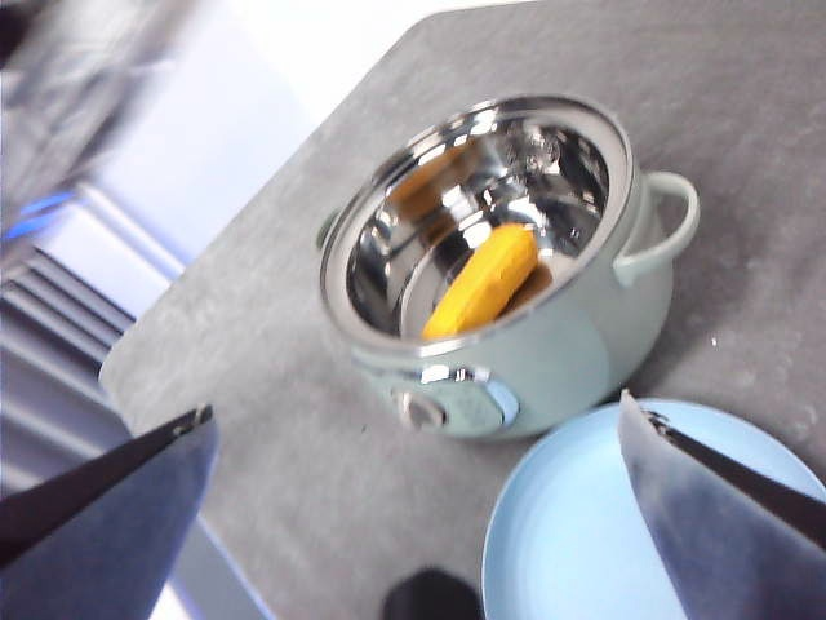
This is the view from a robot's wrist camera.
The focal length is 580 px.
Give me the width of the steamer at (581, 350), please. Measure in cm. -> The steamer at (581, 350): about 23.0 centimeters.
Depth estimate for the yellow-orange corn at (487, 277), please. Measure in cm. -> It's 42.5 centimeters away.
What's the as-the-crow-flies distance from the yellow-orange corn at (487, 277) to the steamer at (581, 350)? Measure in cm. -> The distance is about 9.5 centimeters.
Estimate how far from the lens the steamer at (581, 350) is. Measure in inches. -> I'd say 14.2 inches.
